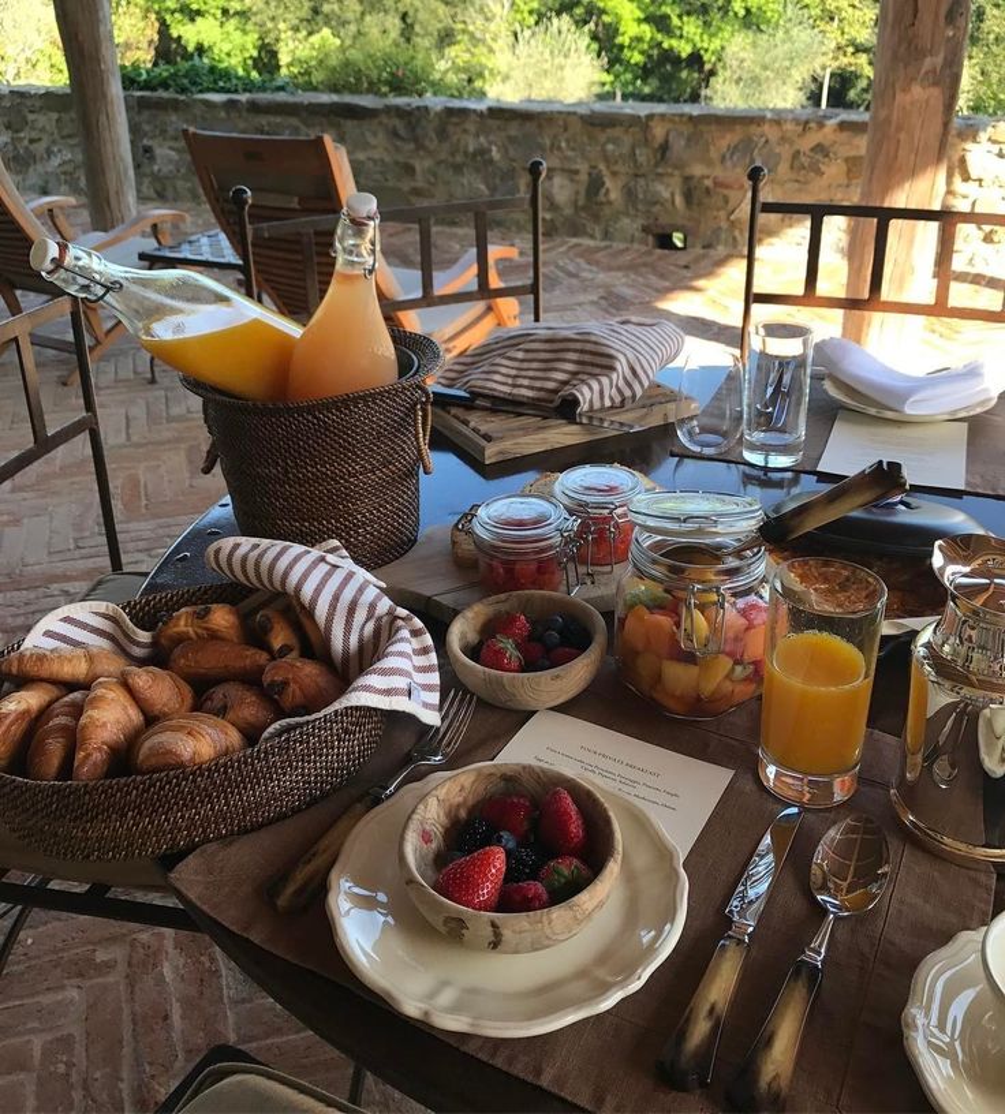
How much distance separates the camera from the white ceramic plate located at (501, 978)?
0.99 metres.
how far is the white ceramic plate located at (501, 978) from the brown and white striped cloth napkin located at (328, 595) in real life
0.35 metres.
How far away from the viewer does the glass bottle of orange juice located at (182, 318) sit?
1.38 metres.
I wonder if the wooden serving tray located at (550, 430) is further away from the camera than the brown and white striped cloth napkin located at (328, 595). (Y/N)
Y.
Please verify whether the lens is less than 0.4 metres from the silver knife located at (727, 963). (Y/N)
N.
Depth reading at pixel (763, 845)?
1.08 metres.
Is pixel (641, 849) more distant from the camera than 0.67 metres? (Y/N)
Y.
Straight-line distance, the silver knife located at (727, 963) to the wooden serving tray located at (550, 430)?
0.79 metres.
